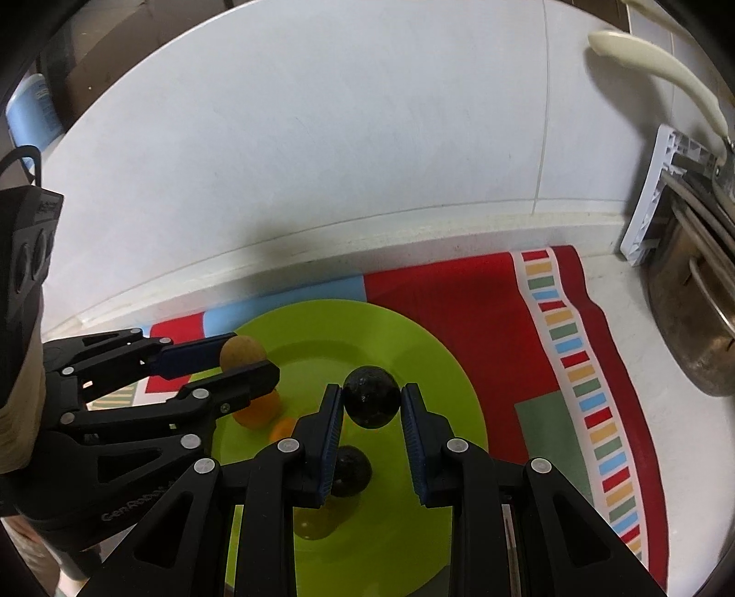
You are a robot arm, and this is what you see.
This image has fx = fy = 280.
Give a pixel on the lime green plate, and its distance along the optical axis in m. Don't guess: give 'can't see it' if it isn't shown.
<441, 368>, 0.17 m
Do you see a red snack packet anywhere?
no
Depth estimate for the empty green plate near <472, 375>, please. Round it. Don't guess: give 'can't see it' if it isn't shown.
can't see it
